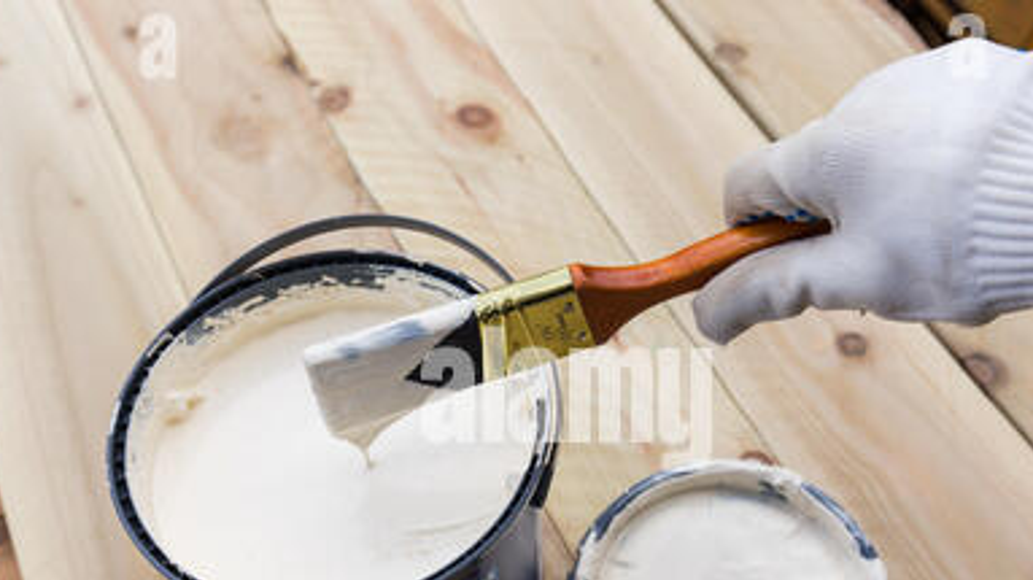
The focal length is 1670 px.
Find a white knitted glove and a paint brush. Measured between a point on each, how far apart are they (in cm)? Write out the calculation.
White knitted glove: pixel (948, 198), depth ≈ 64.5 cm
Paint brush: pixel (511, 327), depth ≈ 63.5 cm
Gap across the image ≈ 17.6 cm
Depth gap = 64.5 - 63.5 = 1.0 cm
Straight-line distance = √(gap across the image² + depth gap²) = √(17.6² + 1.0²) = 17.6 cm
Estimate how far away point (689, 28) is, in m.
0.937
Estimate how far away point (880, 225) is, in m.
0.658
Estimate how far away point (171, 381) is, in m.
0.688
